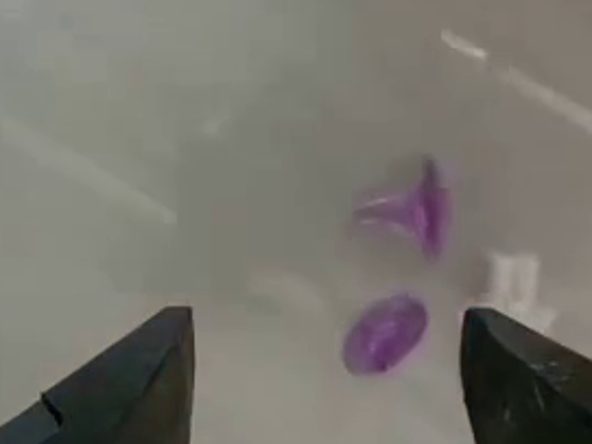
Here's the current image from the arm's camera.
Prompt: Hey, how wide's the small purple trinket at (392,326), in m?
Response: 0.015

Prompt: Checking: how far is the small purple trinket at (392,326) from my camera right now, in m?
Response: 0.180

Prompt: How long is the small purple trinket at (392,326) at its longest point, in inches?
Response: 1.0

